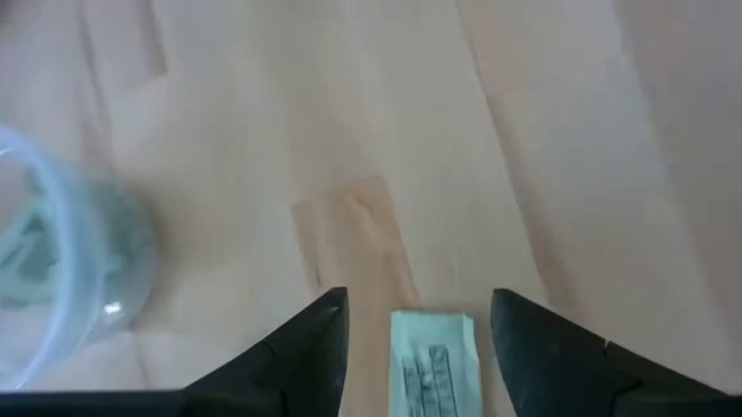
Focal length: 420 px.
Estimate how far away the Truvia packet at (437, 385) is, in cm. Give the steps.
Actual size: about 3.4 cm
Edges: (389, 385), (480, 385)
Size in pixels = 480 - 389 = 91 px
Depth = focal length * actual size / size in pixels = 420 * 3.4 / 91 = 15.7 cm
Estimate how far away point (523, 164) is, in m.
0.143
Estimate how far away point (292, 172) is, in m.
0.172
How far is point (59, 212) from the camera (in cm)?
14.3
